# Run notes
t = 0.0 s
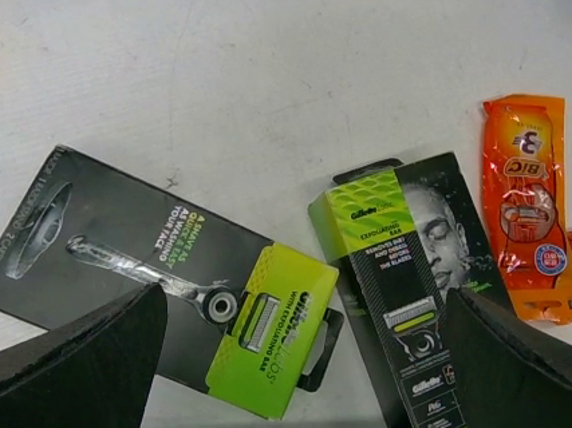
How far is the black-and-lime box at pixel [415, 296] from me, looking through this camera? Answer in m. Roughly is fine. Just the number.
0.33

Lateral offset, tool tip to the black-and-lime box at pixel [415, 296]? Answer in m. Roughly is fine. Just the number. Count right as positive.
0.06

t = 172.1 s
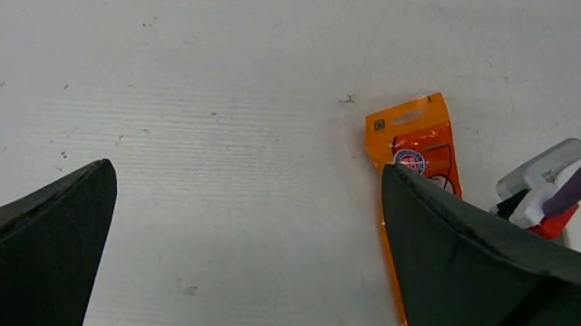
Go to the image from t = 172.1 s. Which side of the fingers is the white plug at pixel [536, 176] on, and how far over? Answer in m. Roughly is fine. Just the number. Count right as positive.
0.12

